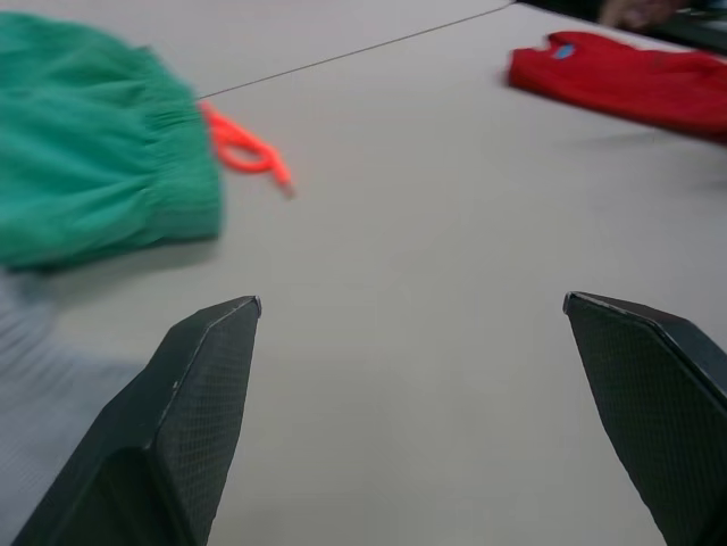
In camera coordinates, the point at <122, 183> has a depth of 19.4 cm.
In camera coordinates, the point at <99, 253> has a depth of 20.0 cm.
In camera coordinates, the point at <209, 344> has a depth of 7.2 cm.
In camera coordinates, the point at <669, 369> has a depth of 6.7 cm.
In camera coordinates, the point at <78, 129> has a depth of 20.5 cm.
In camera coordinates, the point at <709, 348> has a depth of 6.7 cm.
